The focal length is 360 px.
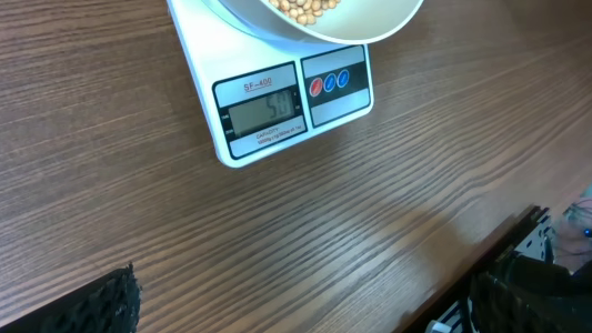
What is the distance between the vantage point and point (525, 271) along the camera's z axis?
1.411ft

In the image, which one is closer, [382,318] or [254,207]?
[254,207]

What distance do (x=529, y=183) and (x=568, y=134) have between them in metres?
0.154

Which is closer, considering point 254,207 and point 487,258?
point 254,207

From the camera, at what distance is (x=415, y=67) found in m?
0.370

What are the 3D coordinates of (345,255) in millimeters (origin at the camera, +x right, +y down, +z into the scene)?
(47, 84, 339)

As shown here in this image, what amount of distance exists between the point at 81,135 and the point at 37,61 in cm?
4.5

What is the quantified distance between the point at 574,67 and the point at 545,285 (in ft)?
1.328

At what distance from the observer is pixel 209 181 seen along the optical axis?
0.262 meters

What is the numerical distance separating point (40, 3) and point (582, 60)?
76.8 cm

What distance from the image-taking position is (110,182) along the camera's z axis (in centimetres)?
22.8

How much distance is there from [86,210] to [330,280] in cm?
20.7

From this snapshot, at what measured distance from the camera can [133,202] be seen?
0.777 feet

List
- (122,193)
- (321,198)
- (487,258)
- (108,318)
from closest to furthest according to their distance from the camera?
1. (108,318)
2. (122,193)
3. (321,198)
4. (487,258)

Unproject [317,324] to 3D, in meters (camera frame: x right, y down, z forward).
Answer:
(0.020, 0.144, 0.328)

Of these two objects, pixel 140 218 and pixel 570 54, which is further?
pixel 570 54

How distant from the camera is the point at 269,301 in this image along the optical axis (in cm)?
29.9

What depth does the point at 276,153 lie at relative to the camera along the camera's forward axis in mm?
289

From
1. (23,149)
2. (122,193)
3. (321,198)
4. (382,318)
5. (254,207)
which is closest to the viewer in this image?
(23,149)

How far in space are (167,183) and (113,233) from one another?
1.74 inches

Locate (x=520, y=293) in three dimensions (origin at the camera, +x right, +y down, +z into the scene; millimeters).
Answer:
(51, 29, 79)

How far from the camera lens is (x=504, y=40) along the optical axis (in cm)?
45.9

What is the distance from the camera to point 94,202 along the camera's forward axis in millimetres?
225
